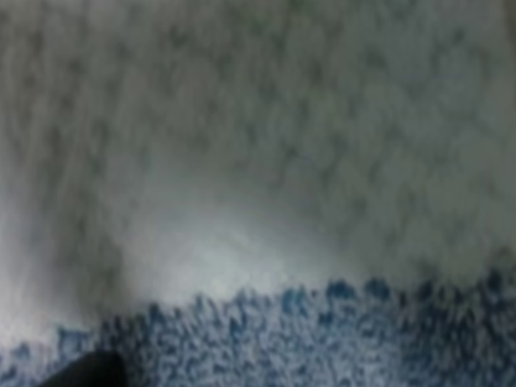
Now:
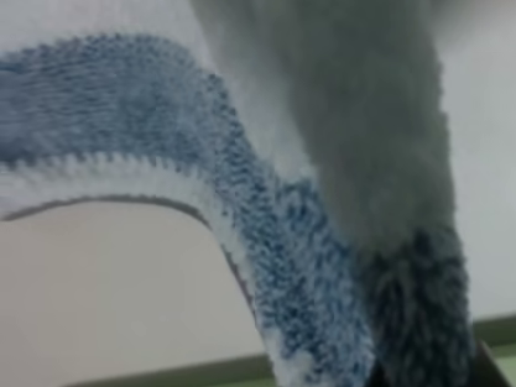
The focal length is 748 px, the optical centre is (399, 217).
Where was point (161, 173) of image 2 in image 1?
out of view
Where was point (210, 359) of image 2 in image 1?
out of view
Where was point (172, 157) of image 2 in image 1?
out of view
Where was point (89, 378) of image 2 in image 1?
out of view
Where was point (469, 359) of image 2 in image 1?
on the gripper
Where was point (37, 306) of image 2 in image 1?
out of view
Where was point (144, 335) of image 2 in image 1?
out of view
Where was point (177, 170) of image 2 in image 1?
out of view
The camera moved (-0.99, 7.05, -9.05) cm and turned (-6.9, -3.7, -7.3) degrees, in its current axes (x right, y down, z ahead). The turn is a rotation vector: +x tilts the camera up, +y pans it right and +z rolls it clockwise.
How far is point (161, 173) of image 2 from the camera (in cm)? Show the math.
Match in image 1: out of view, so can't triangulate
Depth ≈ 28.0 cm
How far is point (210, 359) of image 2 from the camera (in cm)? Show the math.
Match in image 1: out of view, so can't triangulate
Depth ≈ 33.9 cm
